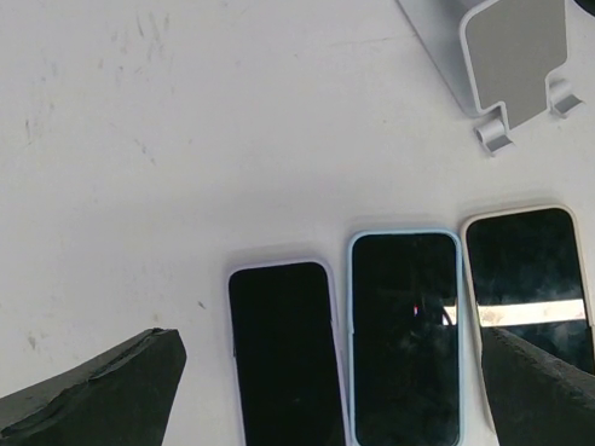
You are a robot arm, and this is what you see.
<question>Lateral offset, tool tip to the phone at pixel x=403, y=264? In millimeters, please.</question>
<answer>right 47 millimeters</answer>
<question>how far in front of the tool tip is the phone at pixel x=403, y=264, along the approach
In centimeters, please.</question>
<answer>15.3 centimeters</answer>
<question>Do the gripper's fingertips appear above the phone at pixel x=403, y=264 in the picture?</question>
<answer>no</answer>
